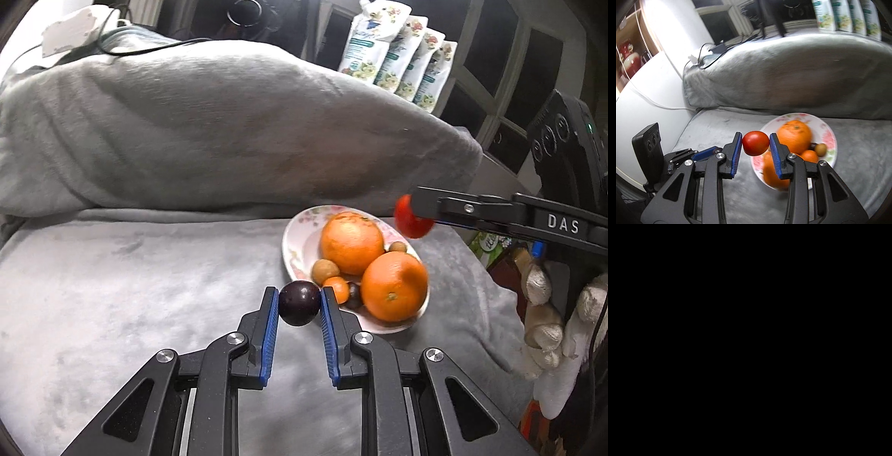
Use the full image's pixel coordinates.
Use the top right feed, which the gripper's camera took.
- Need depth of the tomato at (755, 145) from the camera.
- 11.9cm
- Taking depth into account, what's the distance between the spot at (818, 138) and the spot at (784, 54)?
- 18.4cm
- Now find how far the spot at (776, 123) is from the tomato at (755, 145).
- 14.6cm
